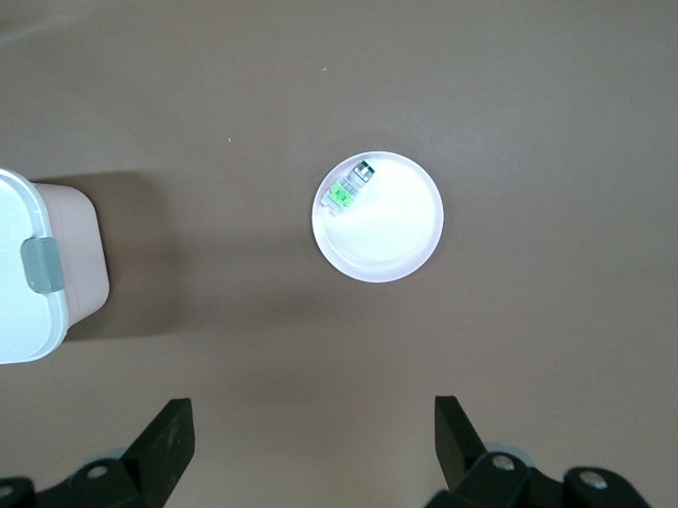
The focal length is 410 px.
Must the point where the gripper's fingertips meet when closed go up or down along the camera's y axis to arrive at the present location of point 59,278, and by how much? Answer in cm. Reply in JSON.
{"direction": "up", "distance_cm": 3.2}

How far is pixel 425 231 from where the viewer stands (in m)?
0.589

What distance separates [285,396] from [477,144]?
0.479 meters

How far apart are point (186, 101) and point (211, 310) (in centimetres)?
31.4

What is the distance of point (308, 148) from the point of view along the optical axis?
0.588m

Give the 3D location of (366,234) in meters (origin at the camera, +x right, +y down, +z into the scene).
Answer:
(0.036, -0.031, 0.598)

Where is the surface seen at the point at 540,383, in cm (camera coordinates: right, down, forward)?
(30.4, 19.6, 62.1)

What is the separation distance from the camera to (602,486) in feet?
0.300

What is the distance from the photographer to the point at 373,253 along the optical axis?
1.976 ft

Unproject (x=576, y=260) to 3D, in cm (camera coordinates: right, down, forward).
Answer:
(34.0, 0.8, 58.8)

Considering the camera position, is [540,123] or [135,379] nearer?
[540,123]

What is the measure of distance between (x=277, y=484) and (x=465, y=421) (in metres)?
0.662

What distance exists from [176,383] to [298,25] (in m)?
0.574

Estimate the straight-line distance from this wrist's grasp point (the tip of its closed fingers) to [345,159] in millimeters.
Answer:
468

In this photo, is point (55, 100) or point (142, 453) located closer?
point (142, 453)

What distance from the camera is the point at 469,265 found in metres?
0.599

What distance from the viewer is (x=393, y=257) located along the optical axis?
23.64 inches

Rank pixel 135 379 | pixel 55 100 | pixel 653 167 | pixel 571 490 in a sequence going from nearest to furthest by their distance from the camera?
pixel 571 490 < pixel 653 167 < pixel 55 100 < pixel 135 379

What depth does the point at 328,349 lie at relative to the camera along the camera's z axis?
2.084 ft

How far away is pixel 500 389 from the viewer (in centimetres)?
62.7

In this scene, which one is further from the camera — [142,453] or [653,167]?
[653,167]

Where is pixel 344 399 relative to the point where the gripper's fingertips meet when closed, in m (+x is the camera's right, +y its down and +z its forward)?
(0.016, 0.168, 0.483)

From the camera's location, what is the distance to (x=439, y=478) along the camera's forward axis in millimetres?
659

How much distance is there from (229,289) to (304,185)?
0.197 m

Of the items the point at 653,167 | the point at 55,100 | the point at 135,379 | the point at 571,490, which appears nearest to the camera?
the point at 571,490

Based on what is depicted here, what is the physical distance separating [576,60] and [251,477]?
0.799 m

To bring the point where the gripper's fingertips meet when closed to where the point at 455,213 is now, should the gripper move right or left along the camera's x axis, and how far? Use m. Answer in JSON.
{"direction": "right", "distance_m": 0.174}
